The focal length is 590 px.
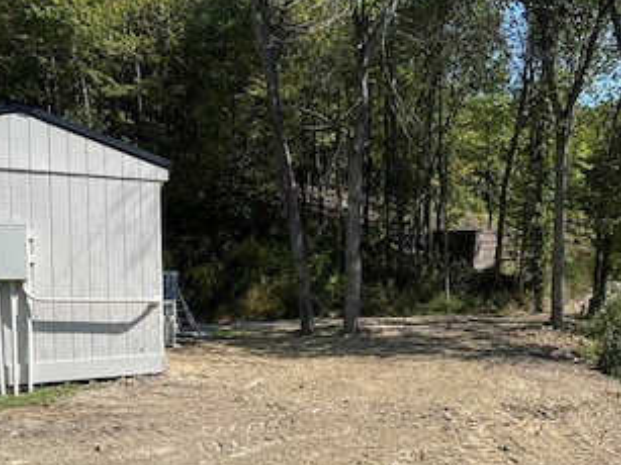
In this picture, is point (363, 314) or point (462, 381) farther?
point (363, 314)

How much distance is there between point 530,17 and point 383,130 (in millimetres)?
7001

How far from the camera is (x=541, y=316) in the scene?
14000mm

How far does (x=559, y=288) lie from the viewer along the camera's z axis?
11365 mm

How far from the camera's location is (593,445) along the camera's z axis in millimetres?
4296

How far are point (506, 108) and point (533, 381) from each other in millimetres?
12296

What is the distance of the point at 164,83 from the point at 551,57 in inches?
409

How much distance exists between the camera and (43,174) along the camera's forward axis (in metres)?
6.68

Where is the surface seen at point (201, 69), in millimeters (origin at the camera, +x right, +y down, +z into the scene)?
(-2808, -4310, 17336)

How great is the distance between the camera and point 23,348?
21.3ft

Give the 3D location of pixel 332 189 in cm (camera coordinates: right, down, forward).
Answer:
(83, -134, 1967)

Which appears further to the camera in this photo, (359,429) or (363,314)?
(363,314)

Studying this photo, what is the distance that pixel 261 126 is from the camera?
1736 cm

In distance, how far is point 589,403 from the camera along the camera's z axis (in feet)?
18.5

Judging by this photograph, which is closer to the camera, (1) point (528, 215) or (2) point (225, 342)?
(2) point (225, 342)

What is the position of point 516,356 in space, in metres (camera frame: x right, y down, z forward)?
(3.13, 1.88, 8.47)

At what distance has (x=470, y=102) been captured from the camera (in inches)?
690

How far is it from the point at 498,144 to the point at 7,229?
49.9 ft

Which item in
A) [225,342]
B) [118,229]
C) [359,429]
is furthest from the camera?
[225,342]

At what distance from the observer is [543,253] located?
1592 centimetres

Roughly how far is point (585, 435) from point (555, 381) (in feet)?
7.22

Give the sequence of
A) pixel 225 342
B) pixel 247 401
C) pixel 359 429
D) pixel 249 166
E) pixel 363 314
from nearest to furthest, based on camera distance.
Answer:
pixel 359 429 → pixel 247 401 → pixel 225 342 → pixel 363 314 → pixel 249 166

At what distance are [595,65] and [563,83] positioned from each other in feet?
3.77
